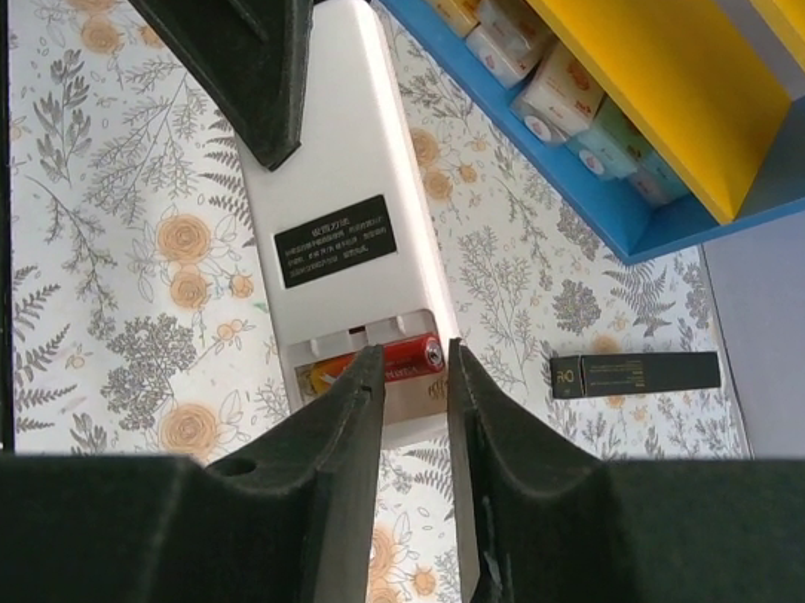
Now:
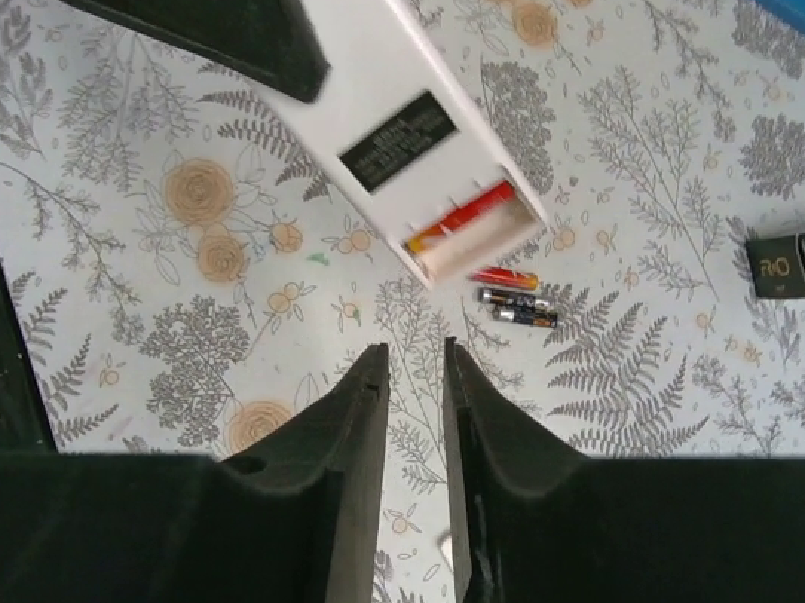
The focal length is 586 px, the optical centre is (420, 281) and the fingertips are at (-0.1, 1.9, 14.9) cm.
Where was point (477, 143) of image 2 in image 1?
[411, 257]
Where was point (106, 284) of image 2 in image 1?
[93, 289]
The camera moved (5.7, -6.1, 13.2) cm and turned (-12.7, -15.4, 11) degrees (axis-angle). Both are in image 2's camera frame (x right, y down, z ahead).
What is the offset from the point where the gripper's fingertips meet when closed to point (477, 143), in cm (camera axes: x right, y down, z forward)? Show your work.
Same point in image 1: (411, 257)
Lens distortion: small
Without the rotation = (411, 257) rotated by (12.7, 15.4, -11) degrees = (556, 107)
Parallax in x = 556 - 477 = 79 px
Pixels from centre = 556 - 420 = 136 px
Depth = (focal length * move right - pixels from centre * move ahead) / parallax = (586 * 5.7 - 136 * 13.2) / 79 = (3340.2 - 1795.2) / 79 = 1545 / 79 = 19.6 cm
Right of the camera = (x - centre x) * depth / focal length = (477 - 420) * 19.6 / 586 = 1.9 cm
Down from the camera = (y - centre y) * depth / focal length = (143 - 281) * 19.6 / 586 = -4.6 cm
Offset = (right, down, depth) - fingertips = (1.9, -4.6, 19.6) - (-0.1, 1.9, 14.9) = (2.0, -6.5, 4.7) cm
Is that point where the fingertips would close? no
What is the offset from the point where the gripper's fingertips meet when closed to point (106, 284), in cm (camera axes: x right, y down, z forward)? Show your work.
Same point in image 1: (93, 289)
Lens distortion: small
Without the rotation = (93, 289) rotated by (12.7, 15.4, -11) degrees = (269, 206)
Parallax in x = 269 - 106 = 163 px
Pixels from centre = 269 - 420 = -151 px
Depth = (focal length * move right - pixels from centre * move ahead) / parallax = (586 * 5.7 - (-151) * 13.2) / 163 = (3340.2 - (-1993.2)) / 163 = 5333.4 / 163 = 32.7 cm
Right of the camera ≈ -17.7 cm
Down from the camera ≈ 0.2 cm
Offset = (right, down, depth) - fingertips = (-17.7, 0.2, 32.7) - (-0.1, 1.9, 14.9) = (-17.6, -1.7, 17.8) cm
Is that point where the fingertips would close? no
